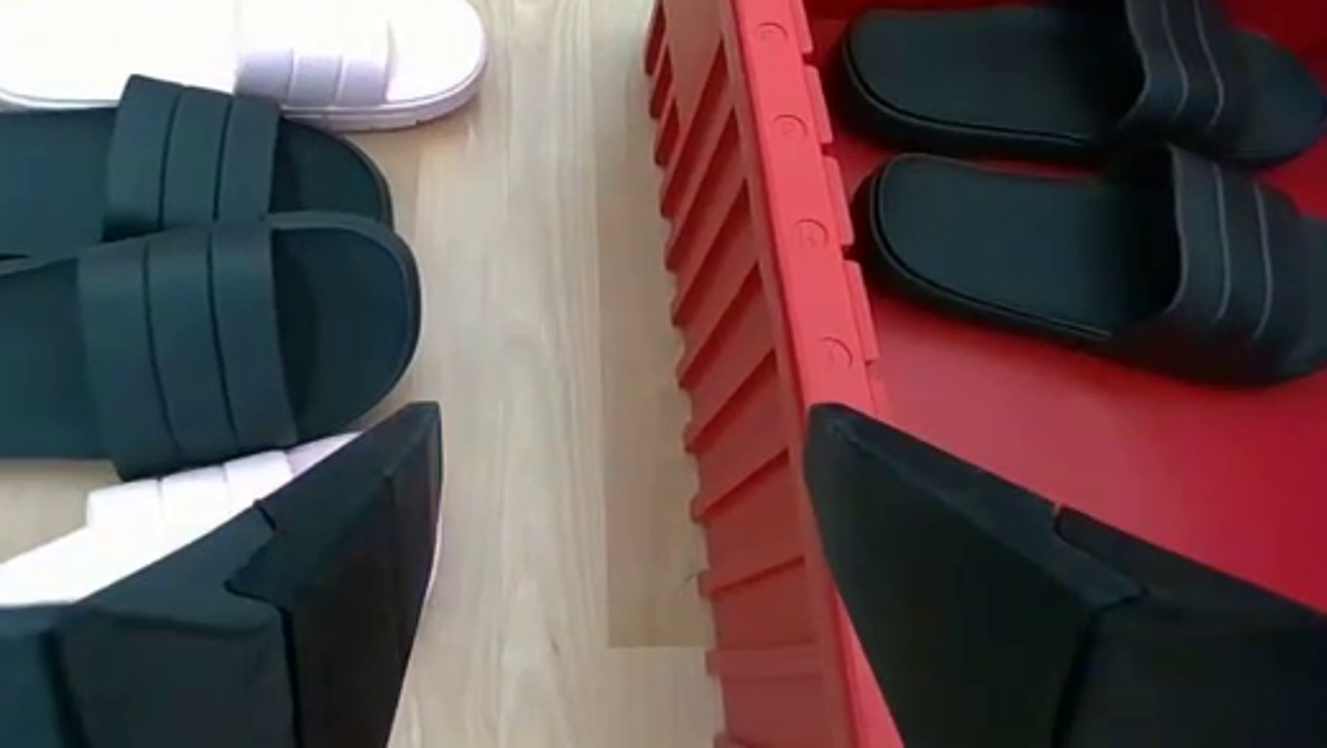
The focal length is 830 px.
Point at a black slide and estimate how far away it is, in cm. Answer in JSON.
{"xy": [1085, 72], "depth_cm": 44.9}
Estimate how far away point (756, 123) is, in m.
0.221
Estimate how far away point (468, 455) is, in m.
0.373
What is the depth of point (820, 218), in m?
0.209
